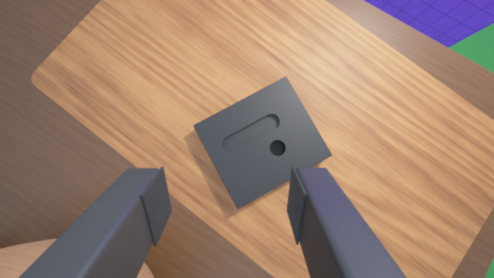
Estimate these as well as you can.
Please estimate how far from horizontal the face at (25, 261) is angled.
86°
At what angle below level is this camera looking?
84°
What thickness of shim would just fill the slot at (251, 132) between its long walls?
1.8 cm
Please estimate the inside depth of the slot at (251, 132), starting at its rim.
0.4 cm
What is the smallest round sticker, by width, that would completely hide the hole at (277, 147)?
1.8 cm
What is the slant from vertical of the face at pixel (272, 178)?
90°
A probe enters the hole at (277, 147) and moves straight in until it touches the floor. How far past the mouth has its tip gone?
1.6 cm
